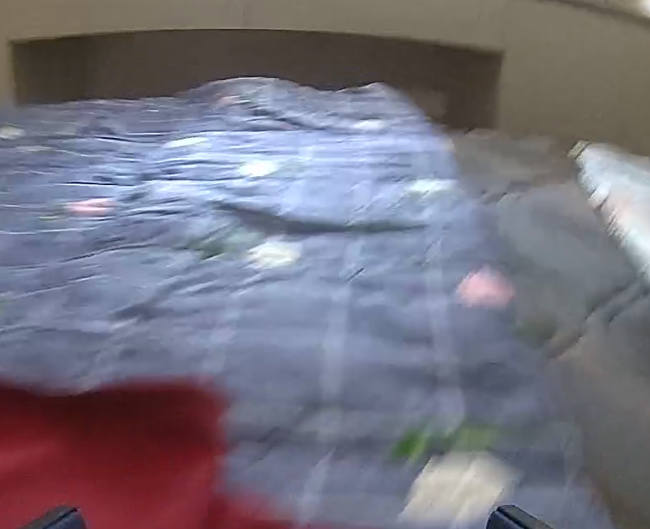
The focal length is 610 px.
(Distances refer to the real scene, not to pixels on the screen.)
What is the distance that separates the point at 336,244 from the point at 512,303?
160mm

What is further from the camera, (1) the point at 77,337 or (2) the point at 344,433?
(1) the point at 77,337

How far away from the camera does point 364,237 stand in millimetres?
538

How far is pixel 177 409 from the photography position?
0.902 ft

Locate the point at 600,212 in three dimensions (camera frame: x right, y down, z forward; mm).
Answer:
(383, -83, 802)

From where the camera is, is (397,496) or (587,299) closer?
(397,496)

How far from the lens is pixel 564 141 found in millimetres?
1630

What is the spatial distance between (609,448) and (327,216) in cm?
33.2

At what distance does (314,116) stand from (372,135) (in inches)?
4.85

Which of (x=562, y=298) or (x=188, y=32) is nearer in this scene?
(x=562, y=298)

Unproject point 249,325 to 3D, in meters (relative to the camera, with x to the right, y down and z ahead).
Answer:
(-0.048, 0.038, 0.392)

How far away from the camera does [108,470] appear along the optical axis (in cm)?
24.6

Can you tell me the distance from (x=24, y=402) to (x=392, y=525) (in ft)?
0.62

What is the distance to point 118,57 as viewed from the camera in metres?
1.78

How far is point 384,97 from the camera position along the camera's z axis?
109.4cm

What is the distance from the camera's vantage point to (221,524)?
8.83 inches

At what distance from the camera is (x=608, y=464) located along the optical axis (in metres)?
0.34
